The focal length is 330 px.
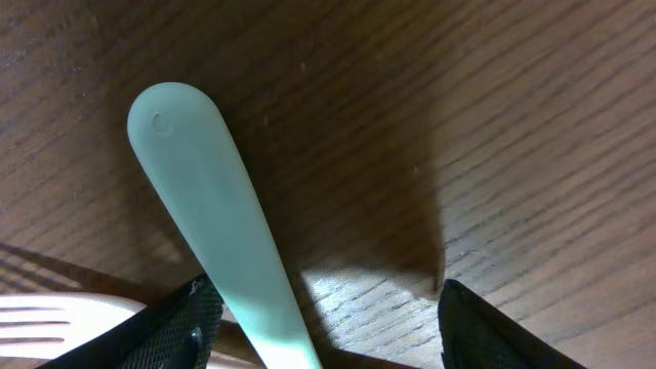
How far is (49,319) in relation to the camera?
0.315ft

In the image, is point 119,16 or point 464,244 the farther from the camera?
point 464,244

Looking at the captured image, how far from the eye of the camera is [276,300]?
3.59 inches

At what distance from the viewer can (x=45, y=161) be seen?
0.083 metres

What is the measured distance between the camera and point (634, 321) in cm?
10.6

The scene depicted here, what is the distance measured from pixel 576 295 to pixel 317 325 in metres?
0.081

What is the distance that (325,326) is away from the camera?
102 millimetres

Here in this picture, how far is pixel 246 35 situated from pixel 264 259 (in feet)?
0.180

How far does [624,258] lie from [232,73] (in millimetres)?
123

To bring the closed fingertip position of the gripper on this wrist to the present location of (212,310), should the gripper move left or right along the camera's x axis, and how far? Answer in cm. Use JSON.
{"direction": "left", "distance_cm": 3.1}

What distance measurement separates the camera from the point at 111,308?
94 mm

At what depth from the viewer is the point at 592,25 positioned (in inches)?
3.01

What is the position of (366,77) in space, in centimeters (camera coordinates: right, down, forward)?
(1.0, -2.5, 7.9)

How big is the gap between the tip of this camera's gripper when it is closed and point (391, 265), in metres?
0.022

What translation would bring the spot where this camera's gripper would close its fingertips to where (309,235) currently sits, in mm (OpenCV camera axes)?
(-4, -21, -3)

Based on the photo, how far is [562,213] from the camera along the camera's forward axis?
3.63 inches

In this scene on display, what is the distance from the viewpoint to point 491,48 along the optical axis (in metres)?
0.078

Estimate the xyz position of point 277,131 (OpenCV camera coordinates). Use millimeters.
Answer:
(-12, -13, 82)

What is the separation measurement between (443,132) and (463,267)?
41 mm

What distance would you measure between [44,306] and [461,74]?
0.130 meters

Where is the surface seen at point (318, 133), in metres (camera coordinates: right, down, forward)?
(-0.002, -0.012, 0.083)

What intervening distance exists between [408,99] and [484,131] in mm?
22
